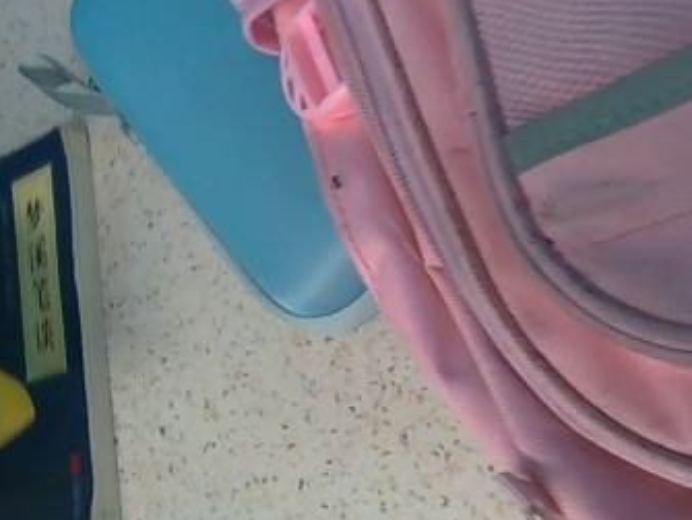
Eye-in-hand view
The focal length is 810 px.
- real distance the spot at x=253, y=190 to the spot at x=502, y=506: 0.13 m
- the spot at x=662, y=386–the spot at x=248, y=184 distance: 0.15 m
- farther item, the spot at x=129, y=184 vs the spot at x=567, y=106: the spot at x=129, y=184
